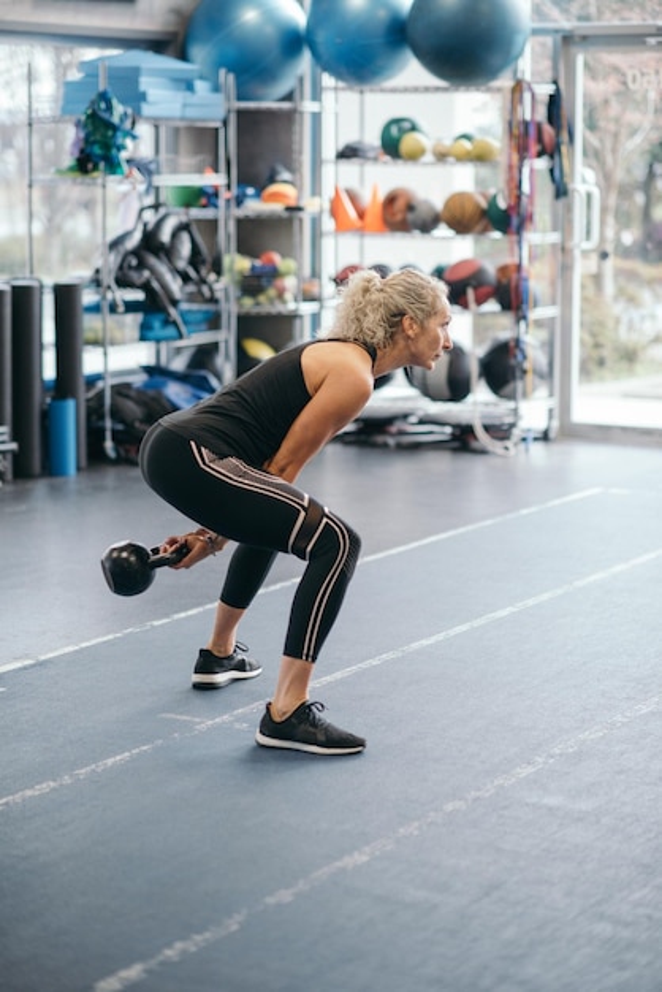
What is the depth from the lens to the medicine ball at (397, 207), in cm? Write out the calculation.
Edges: (399, 187), (399, 232)
True size across the line of sight: about 25.6 cm
Size in pixels = 232 - 187 = 45 px
Focal length: about 1650 px
Depth = focal length * true size / size in pixels = 1650 * 25.6 / 45 = 938.7 cm
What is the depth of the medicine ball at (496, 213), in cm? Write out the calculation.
Edges: (488, 198), (508, 232)
True size across the line of sight: about 21.5 cm
Size in pixels = sqrt((508 - 488)^2 + (232 - 198)^2) = 39 px
Depth = focal length * true size / size in pixels = 1650 * 21.5 / 39 = 909.6 cm
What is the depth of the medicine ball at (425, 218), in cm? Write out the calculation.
Edges: (423, 198), (423, 234)
True size across the line of sight: about 20.2 cm
Size in pixels = 234 - 198 = 36 px
Depth = focal length * true size / size in pixels = 1650 * 20.2 / 36 = 925.8 cm
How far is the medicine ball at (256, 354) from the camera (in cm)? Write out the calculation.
Edges: (238, 354), (275, 354)
True size across the line of sight: about 22.8 cm
Size in pixels = 275 - 238 = 37 px
Depth = focal length * true size / size in pixels = 1650 * 22.8 / 37 = 1016.8 cm
